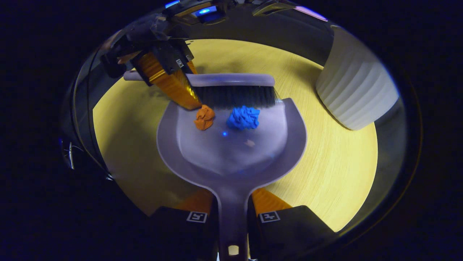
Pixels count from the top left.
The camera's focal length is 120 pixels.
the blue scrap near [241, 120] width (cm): 4.1
